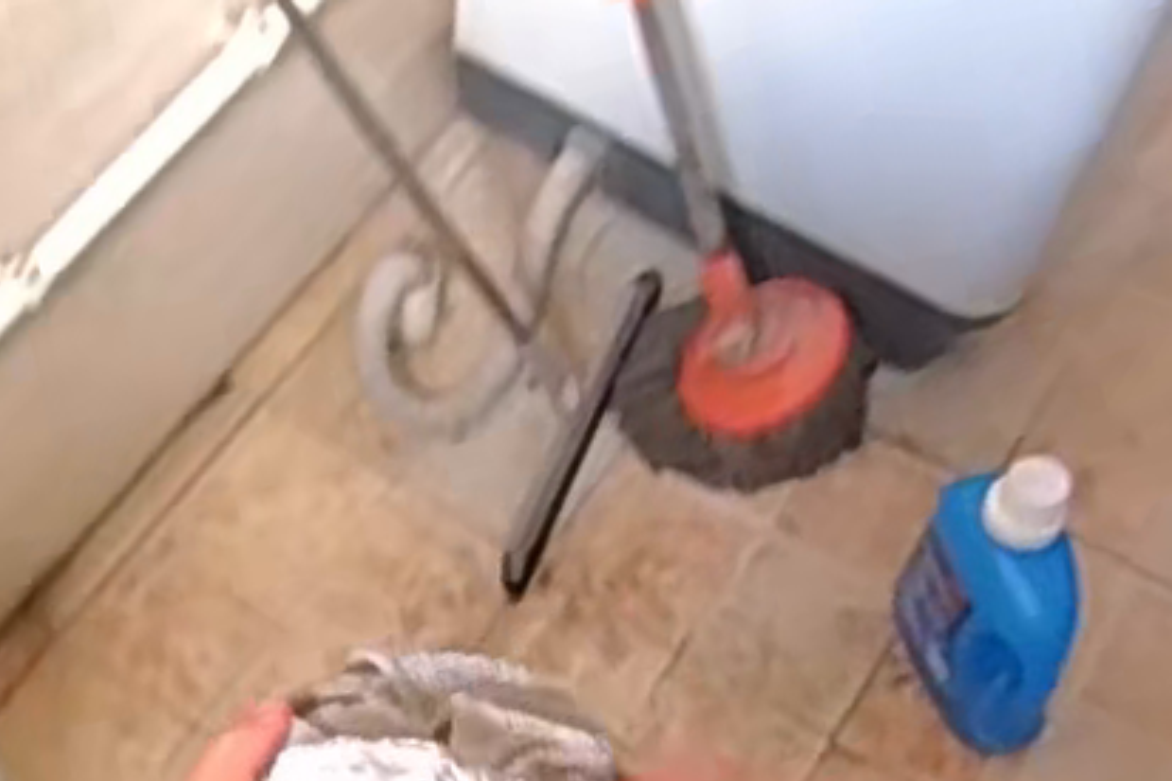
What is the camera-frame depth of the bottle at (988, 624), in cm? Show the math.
Opposite edges: (977, 474), (1001, 756)
Physical span across the line of sight ≈ 22.9 cm
Apparent span = √((1001 − 977)² + (756 − 474)²) = 283 px
Focal length ≈ 1860 px
Distance from the camera = focal length × physical span / apparent span = 1860 × 22.9 / 283 = 150.5 cm
